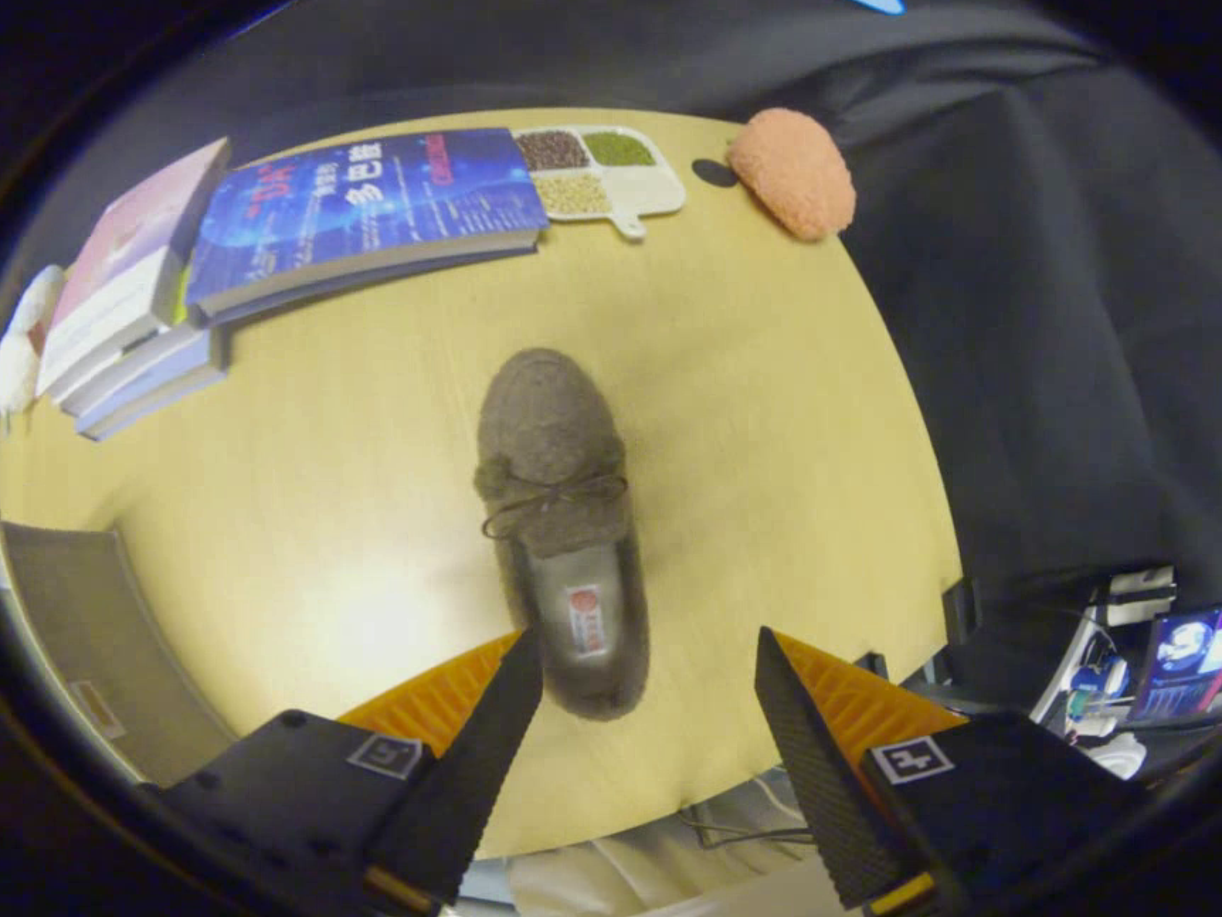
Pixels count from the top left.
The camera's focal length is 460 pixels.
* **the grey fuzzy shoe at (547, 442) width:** 67 millimeters.
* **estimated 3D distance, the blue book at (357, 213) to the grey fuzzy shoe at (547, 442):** 245 millimeters.
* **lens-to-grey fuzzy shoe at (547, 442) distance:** 228 millimeters.
